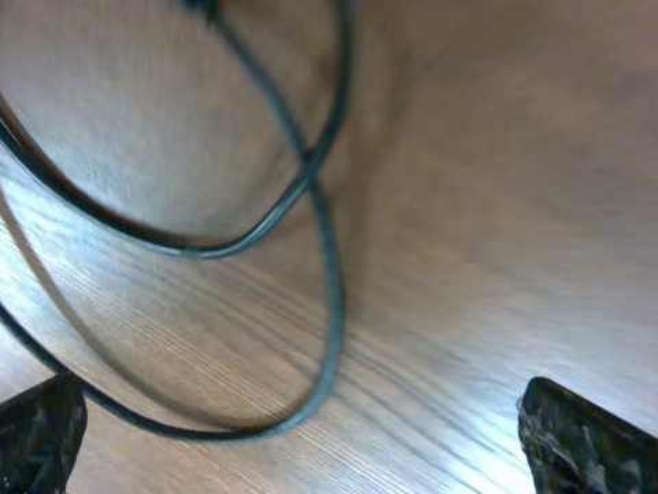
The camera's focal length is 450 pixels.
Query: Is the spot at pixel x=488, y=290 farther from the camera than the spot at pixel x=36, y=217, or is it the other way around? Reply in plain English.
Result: The farther one is the spot at pixel x=36, y=217.
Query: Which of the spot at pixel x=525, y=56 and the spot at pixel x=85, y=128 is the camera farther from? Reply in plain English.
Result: That would be the spot at pixel x=85, y=128.
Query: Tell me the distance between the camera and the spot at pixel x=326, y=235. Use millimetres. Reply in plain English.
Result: Depth: 174 mm.
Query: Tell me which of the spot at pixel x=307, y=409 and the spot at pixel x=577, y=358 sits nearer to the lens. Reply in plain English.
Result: Going with the spot at pixel x=577, y=358.
